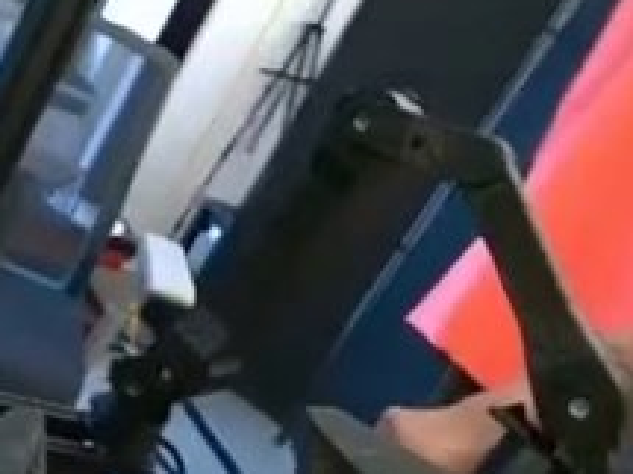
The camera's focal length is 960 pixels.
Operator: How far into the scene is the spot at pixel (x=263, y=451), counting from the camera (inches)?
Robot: 127.9 in
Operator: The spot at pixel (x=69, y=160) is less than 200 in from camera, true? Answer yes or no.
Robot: Yes
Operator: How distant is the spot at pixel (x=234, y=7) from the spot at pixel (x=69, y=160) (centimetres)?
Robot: 131.6 cm
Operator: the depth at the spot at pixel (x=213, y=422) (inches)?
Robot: 128.8 in
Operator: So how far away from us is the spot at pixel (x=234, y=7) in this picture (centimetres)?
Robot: 336.7 cm
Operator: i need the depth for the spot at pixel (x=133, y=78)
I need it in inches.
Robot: 85.6 in
